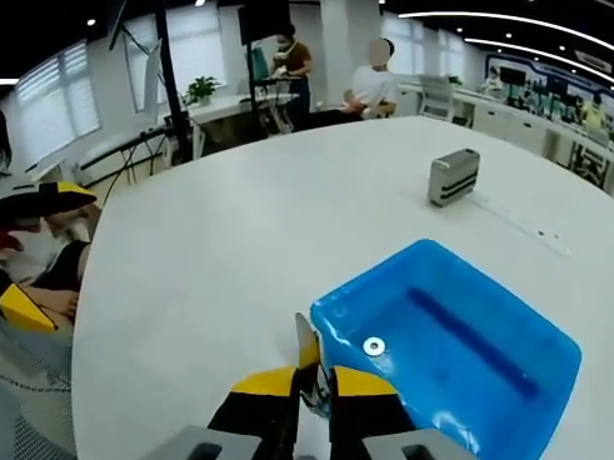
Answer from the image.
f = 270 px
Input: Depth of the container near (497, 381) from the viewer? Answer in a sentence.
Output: The picture puts the container near (497, 381) at a depth of 14 centimetres.
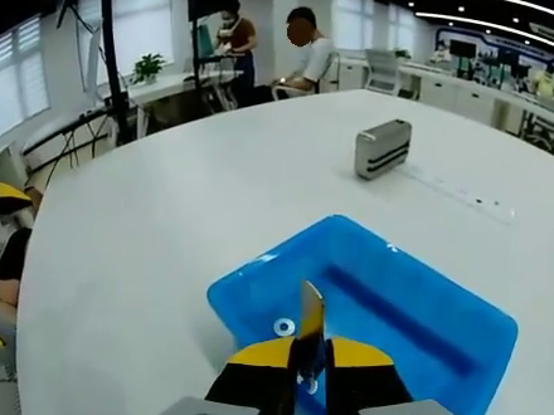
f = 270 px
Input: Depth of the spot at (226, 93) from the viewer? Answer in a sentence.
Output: The picture puts the spot at (226, 93) at a depth of 219 centimetres.
